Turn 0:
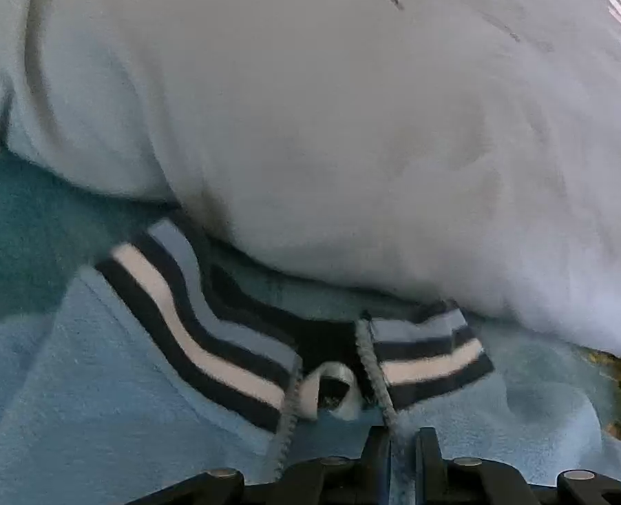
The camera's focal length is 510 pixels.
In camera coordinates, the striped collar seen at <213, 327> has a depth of 18.2 centimetres.
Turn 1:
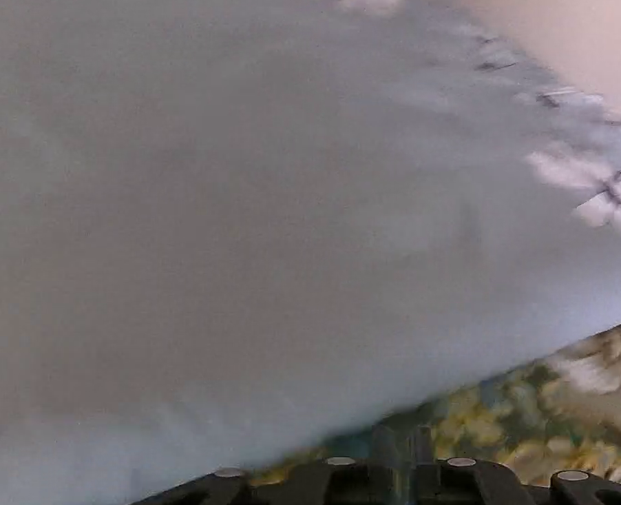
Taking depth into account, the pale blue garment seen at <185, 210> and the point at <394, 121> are 24.8 centimetres apart.
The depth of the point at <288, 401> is 24.2 centimetres.
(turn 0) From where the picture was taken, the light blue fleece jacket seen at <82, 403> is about 15.9 centimetres away.
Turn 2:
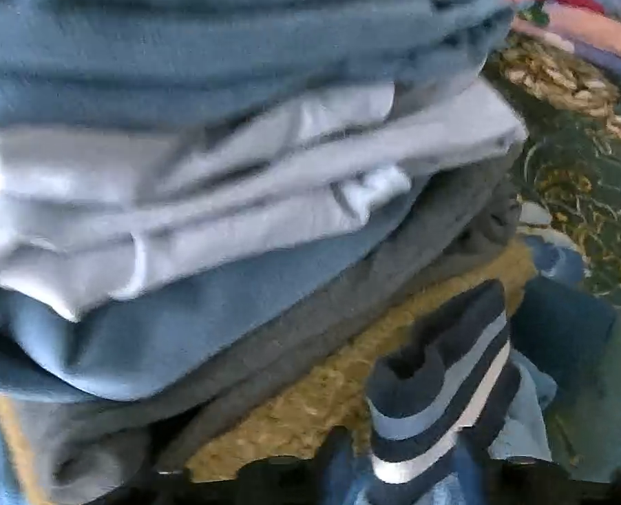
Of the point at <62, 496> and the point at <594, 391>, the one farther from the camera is the point at <594, 391>.
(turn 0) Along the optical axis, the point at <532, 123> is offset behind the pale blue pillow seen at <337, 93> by 9.0 centimetres.
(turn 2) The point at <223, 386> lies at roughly 18.2 centimetres from the camera.
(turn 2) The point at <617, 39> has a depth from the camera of 61.3 centimetres.
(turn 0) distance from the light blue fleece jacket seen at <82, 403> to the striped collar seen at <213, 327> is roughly 5.5 centimetres
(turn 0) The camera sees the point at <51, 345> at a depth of 15.7 centimetres.
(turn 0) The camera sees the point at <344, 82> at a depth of 23.9 centimetres.
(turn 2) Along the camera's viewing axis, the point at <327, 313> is 19.7 centimetres out.
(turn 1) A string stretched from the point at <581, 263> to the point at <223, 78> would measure 36.2 centimetres.
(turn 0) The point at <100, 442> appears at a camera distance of 15.8 centimetres.
